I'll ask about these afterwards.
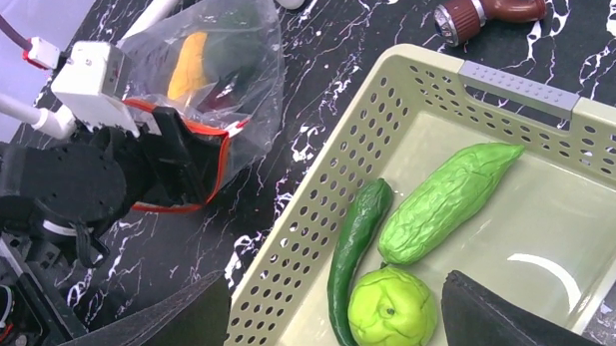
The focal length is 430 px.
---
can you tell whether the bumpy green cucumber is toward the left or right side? Right
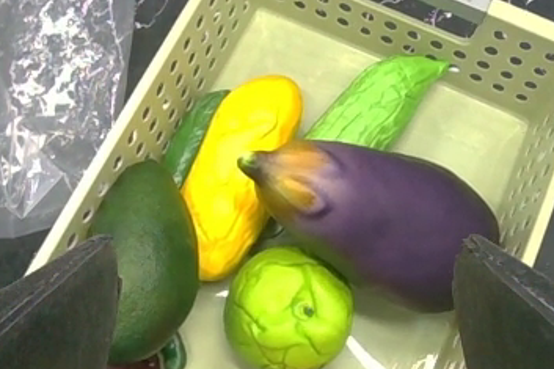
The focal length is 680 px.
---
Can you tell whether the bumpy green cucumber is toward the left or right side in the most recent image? Right
